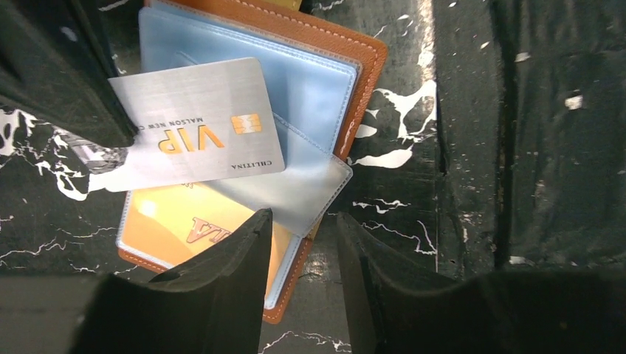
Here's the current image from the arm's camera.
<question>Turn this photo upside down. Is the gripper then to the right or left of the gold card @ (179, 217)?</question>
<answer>left</answer>
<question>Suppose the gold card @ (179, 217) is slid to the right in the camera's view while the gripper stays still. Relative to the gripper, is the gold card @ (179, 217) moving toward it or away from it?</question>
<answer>toward it</answer>
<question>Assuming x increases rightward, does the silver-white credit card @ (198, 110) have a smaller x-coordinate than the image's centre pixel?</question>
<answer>yes</answer>
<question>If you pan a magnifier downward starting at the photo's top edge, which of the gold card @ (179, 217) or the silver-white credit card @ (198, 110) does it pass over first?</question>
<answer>the silver-white credit card</answer>
